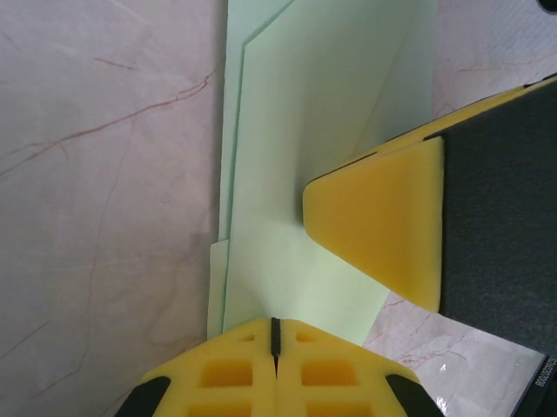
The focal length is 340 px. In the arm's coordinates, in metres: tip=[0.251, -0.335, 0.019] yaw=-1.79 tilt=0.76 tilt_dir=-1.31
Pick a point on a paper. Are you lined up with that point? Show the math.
Paper: pixel (313, 130)
Where the gripper would land if lowered vertically: (267, 333)
Offset right in the image ≈ 0.016 m
Offset up in the image ≈ 0.057 m
Image right, in the arm's axes = (cos(yaw), sin(yaw)) = (cos(-1.79), sin(-1.79)) = (-0.217, -0.976)
Image up, in the arm's axes = (-sin(yaw), cos(yaw)) = (0.976, -0.217)
Move = offset right × image right + offset up × image up = 0.016 × (-0.217, -0.976) + 0.057 × (0.976, -0.217) = (0.052, -0.028) m
New position = tip + move = (0.251, -0.335) + (0.052, -0.028) = (0.303, -0.363) m
Length of the move = √(0.052² + (-0.028)²) = 0.059 m
Lined up (within 0.02 m)? 0.059 ≥ 0.02, so no
